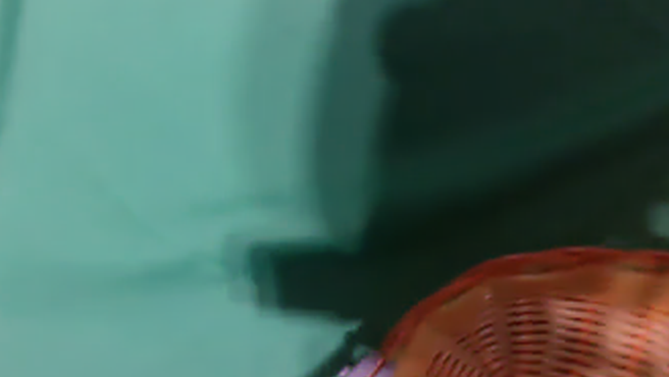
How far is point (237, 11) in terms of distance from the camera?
0.325 metres

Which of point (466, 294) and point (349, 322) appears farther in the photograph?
point (349, 322)

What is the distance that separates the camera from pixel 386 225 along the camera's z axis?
0.347m

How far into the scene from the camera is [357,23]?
33.0 cm

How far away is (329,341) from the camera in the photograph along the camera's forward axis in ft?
1.166

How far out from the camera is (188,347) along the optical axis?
35.0cm

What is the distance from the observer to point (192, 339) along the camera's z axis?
0.349 meters

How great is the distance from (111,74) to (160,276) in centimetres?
7.7

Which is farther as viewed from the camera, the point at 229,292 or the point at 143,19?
the point at 229,292

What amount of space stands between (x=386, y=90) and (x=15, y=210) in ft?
0.466

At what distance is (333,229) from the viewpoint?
1.133 ft

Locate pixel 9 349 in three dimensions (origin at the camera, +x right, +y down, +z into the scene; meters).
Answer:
(-0.124, 0.061, 0.343)

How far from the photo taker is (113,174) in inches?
13.08

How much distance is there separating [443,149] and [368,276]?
0.055 m

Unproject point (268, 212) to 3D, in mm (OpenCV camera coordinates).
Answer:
(-25, 9, 341)

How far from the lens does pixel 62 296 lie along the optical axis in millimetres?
340

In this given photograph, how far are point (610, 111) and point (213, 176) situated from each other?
148 mm

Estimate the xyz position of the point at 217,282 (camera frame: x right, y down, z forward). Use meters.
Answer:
(-0.044, 0.035, 0.345)

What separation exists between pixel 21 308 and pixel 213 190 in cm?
8.5

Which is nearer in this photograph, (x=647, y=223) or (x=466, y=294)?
(x=466, y=294)

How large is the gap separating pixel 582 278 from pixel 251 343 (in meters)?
0.125
